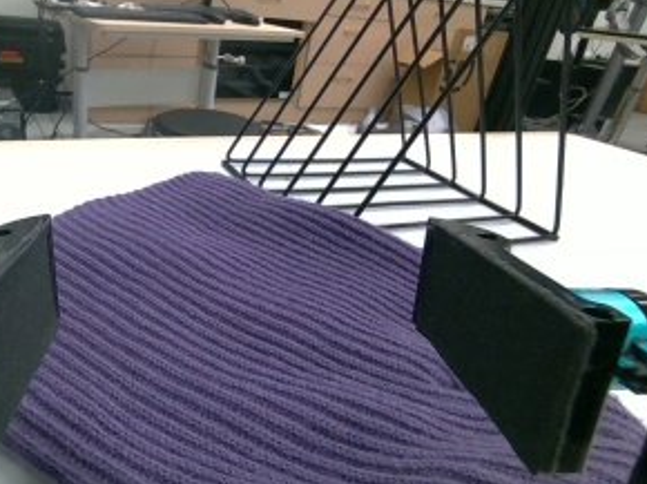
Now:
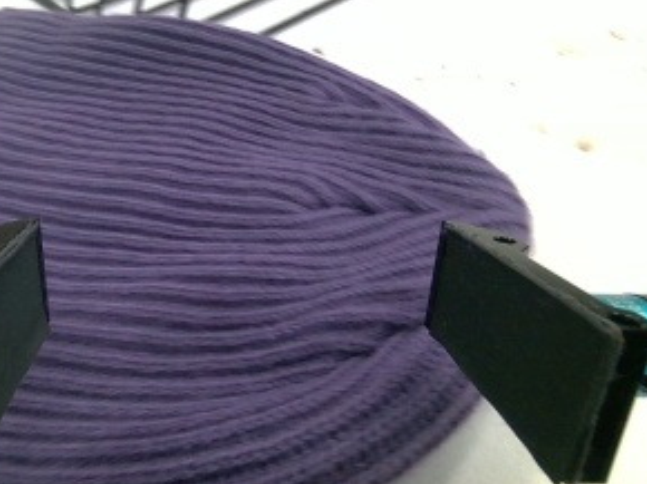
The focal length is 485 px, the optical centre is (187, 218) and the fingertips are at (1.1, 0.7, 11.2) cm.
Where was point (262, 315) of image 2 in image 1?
[391, 447]
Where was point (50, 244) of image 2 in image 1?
[223, 338]
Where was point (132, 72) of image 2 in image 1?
[308, 243]
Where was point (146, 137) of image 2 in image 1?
[312, 290]
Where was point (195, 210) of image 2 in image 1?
[344, 353]
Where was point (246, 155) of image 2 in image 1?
[393, 329]
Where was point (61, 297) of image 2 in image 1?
[227, 376]
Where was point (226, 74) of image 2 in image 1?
[384, 268]
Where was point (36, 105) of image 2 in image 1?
[230, 243]
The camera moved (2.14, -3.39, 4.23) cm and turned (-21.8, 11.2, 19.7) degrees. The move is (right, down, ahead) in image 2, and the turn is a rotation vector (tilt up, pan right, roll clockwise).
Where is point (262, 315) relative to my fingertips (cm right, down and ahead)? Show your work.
Same point in image 1: (391, 447)
Lens distortion: small
Without the rotation = (391, 447) rotated by (21.8, -11.2, -19.7) degrees = (304, 188)
Disparity in y = 188 − 315 = -127 px
Pixels from centre = 188 − 218 = -30 px
Depth = (focal length × move down − pixels from centre × move ahead) / disparity = (485 × (-3.39) − (-30) × 4.23) / (-127) = (-1644.15 − (-126.9)) / (-127) = -1517.25 / (-127) = 11.9 cm
Right of the camera = (x − centre x) × depth / focal length = (262 − 187) × 11.9 / 485 = 1.8 cm
Down from the camera = (y − centre y) × depth / focal length = (315 − 218) × 11.9 / 485 = 2.4 cm
Offset = (right, down, depth) − fingertips = (1.8, 2.4, 11.9) − (1.1, 0.7, 11.2) = (0.7, 1.7, 0.7) cm
Between the fingers? no
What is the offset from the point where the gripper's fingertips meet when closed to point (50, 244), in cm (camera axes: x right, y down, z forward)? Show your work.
Same point in image 1: (223, 338)
Lens distortion: small
Without the rotation = (223, 338) rotated by (21.8, -11.2, -19.7) degrees = (135, 151)
Disparity in y = 151 − 244 = -93 px
Pixels from centre = 151 − 218 = -67 px
Depth = (focal length × move down − pixels from centre × move ahead) / disparity = (485 × (-3.39) − (-67) × 4.23) / (-93) = (-1644.15 − (-283.41)) / (-93) = -1360.74 / (-93) = 14.6 cm
Right of the camera = (x − centre x) × depth / focal length = (50 − 187) × 14.6 / 485 = -4.1 cm
Down from the camera = (y − centre y) × depth / focal length = (244 − 218) × 14.6 / 485 = 0.8 cm
Offset = (right, down, depth) − fingertips = (-4.1, 0.8, 14.6) − (1.1, 0.7, 11.2) = (-5.2, 0.1, 3.4) cm
Between the fingers? no
